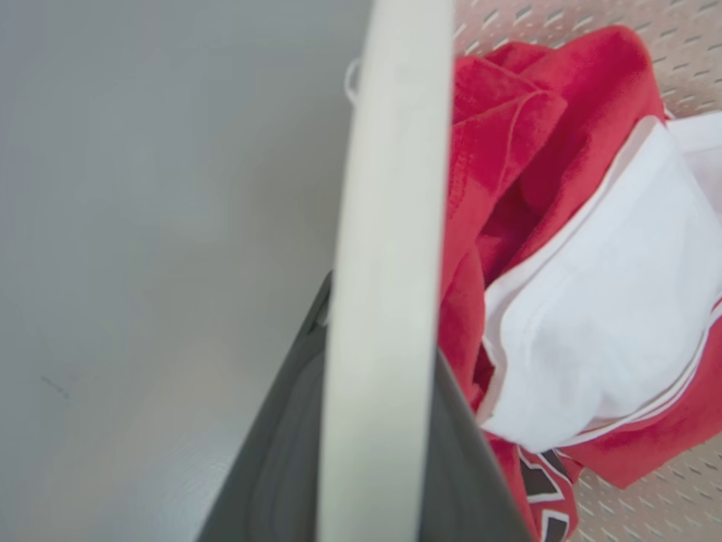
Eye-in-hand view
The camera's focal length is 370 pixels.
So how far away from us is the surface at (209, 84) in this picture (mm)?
~174 mm
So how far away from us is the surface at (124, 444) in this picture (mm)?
~180 mm
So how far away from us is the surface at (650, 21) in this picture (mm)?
~141 mm
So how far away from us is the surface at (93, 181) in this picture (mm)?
~168 mm
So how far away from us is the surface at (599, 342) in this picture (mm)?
~133 mm
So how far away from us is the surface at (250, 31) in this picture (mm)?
~175 mm
